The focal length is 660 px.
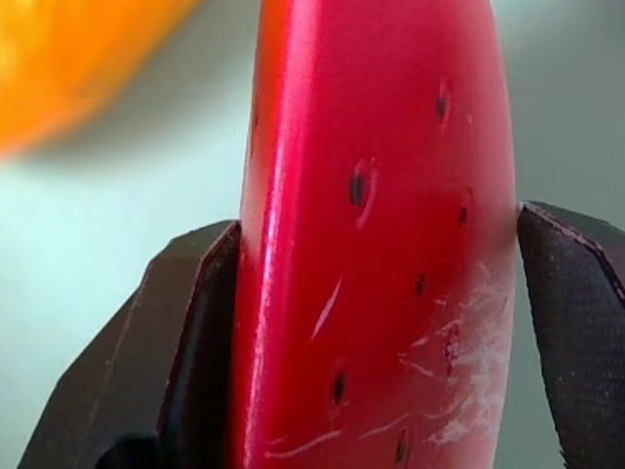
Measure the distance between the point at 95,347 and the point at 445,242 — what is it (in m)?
0.041

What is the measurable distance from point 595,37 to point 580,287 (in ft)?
0.192

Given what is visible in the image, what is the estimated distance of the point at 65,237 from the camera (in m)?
0.143

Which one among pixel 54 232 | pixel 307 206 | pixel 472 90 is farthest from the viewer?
pixel 54 232

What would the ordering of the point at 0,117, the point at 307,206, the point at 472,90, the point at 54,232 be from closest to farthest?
the point at 307,206 < the point at 472,90 < the point at 0,117 < the point at 54,232

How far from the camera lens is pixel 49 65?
0.110 metres

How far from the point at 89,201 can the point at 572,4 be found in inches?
4.11

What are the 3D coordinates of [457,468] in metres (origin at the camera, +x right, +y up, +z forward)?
(0.020, -0.032, 0.092)

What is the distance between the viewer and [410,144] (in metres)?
0.072

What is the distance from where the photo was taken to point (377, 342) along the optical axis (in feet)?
0.232

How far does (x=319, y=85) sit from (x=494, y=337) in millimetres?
52

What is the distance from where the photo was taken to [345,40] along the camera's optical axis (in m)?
0.063

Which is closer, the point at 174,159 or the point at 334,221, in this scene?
the point at 334,221

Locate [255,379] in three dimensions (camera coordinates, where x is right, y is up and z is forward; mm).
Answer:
(-5, -13, 62)

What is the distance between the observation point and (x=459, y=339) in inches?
3.39

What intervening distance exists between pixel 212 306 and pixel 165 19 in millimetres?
71

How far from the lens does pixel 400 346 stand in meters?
0.074

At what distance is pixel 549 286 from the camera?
8.8 centimetres

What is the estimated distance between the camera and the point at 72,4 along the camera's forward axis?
105 mm

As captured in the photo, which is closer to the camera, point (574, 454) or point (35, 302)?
point (574, 454)

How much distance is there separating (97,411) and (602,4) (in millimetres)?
107

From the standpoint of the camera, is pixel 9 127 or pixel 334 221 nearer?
pixel 334 221

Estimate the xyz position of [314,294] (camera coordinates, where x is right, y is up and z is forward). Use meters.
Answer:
(0.000, -0.006, 0.063)
